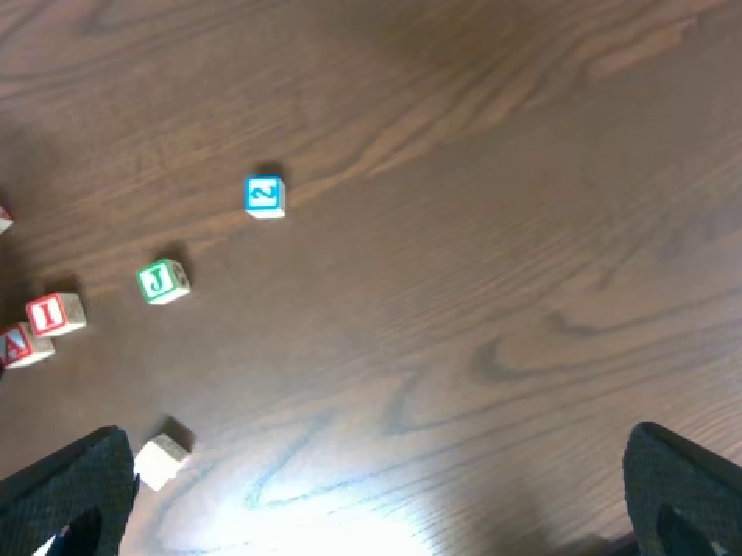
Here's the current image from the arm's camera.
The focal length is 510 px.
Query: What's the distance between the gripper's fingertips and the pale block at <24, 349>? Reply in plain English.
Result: Straight-line range from the fingertips to the pale block at <24, 349>: 44.3cm.
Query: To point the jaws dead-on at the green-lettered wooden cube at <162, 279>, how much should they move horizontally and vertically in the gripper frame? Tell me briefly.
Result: It's 17.9cm left and 10.8cm down in the gripper's frame.
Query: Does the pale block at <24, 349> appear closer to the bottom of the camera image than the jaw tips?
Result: No.
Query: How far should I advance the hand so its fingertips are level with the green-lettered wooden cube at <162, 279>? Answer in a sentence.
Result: The fingertips would come level with the green-lettered wooden cube at <162, 279> after a forward move of 31.6cm.
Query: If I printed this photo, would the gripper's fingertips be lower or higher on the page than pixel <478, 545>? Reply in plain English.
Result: In the photo, the gripper's fingertips appear higher than pixel <478, 545>.
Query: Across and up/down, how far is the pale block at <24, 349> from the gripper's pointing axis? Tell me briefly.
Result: Move 29.6cm left and 16.0cm down.
